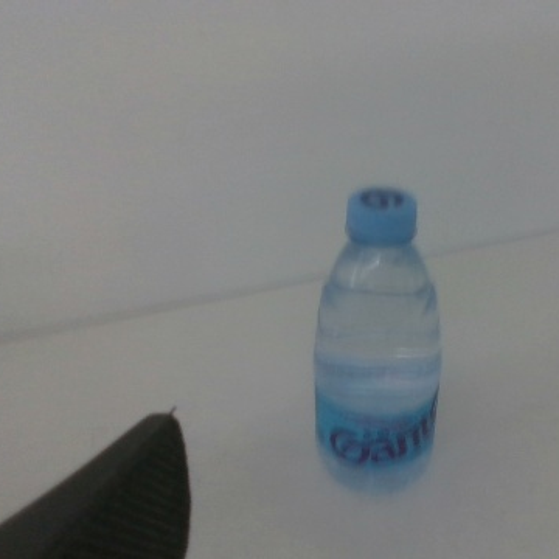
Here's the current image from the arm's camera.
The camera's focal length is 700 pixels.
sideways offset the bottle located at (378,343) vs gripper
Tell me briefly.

Should be 0.1 inches left.

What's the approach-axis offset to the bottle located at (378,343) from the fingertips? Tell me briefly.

Around 7.8 inches forward.

